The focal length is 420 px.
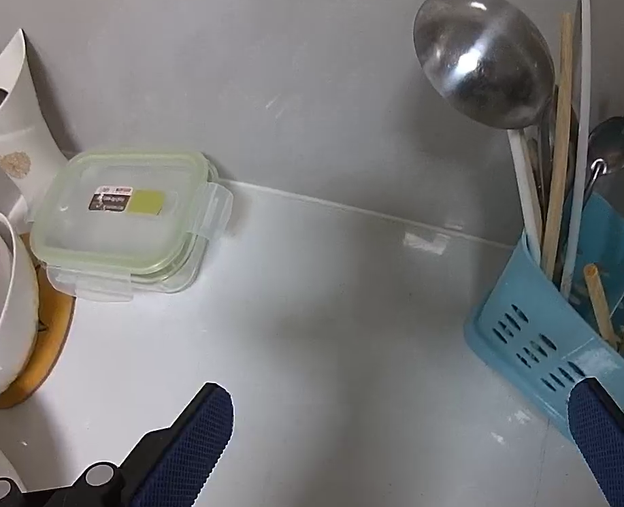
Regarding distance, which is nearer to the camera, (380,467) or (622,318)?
(622,318)

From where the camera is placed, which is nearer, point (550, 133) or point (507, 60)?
point (507, 60)

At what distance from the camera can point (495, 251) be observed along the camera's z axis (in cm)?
34.5

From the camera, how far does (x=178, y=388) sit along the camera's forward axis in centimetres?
30.7

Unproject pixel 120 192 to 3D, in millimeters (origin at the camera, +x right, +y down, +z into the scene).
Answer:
(-165, -52, 329)

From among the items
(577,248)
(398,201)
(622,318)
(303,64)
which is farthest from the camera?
(398,201)

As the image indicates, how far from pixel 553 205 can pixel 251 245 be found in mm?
255

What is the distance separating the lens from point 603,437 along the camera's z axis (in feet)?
0.239

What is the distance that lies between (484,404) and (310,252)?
18.8cm

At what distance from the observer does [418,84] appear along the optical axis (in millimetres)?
242

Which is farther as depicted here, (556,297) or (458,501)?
(458,501)

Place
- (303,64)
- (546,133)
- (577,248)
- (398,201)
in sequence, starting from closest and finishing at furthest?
(546,133) < (577,248) < (303,64) < (398,201)

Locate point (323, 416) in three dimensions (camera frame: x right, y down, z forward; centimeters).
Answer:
(0.5, 11.7, 28.8)

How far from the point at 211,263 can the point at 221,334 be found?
66 millimetres

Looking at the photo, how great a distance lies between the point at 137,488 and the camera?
0.068 metres

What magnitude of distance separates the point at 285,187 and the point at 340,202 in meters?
0.054

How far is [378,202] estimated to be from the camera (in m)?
0.360

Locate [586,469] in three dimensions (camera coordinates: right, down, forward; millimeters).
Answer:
(203, 167, 240)

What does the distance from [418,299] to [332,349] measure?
0.081 meters

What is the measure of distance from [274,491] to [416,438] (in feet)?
0.360

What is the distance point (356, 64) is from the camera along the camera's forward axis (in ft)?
0.811

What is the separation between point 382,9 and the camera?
20.6 centimetres

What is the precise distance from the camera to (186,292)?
0.349m
